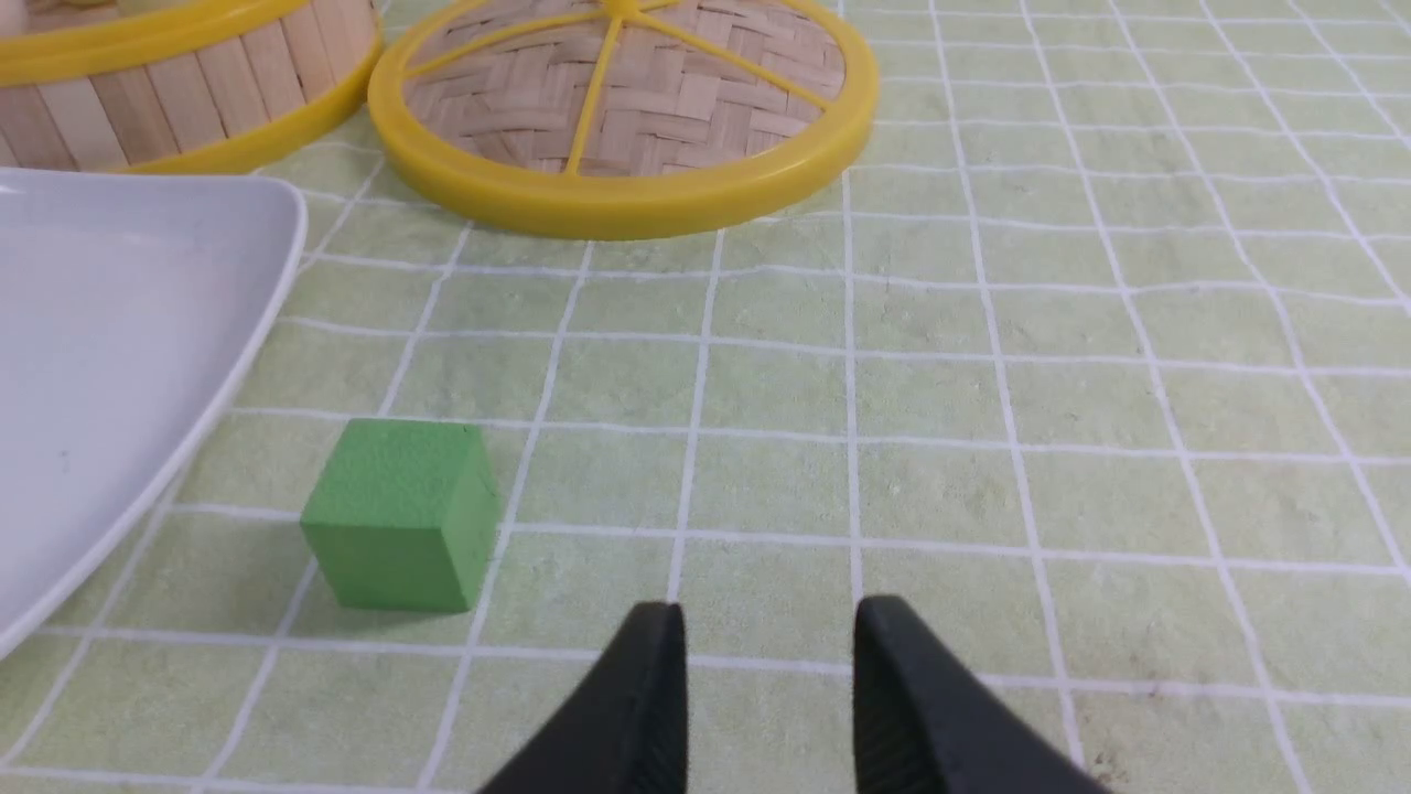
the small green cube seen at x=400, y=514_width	5 centimetres
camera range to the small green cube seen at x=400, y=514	24 centimetres
